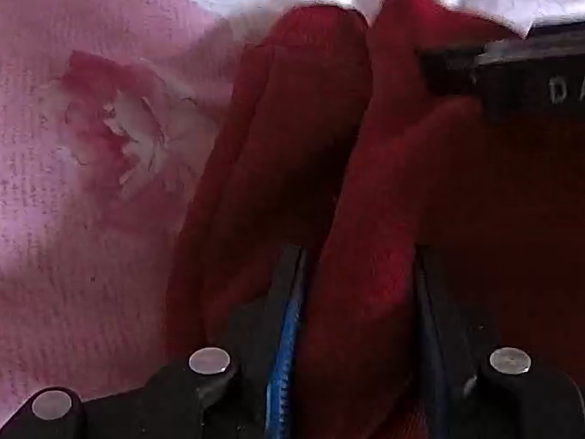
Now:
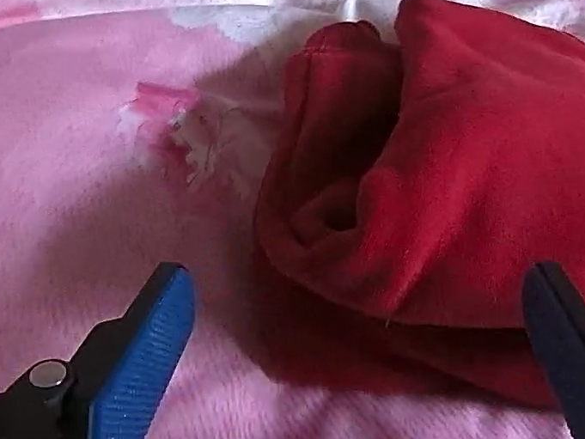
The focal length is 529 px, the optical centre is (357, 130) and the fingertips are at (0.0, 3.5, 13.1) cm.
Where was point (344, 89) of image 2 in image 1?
[307, 99]
